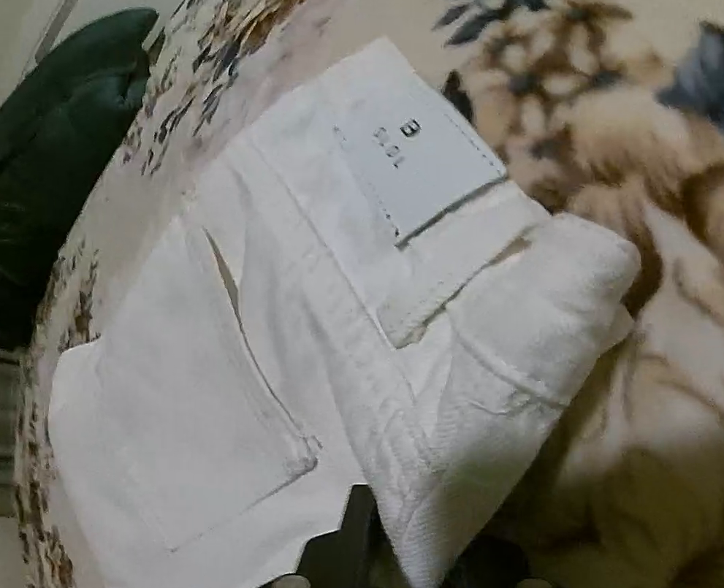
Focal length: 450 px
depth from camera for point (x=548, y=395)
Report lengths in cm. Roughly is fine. 9 cm
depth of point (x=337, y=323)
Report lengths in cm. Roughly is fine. 14 cm
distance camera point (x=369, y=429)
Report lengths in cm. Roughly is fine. 12 cm
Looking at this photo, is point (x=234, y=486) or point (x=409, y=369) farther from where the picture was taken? Point (x=234, y=486)
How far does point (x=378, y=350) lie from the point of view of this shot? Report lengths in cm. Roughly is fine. 13 cm
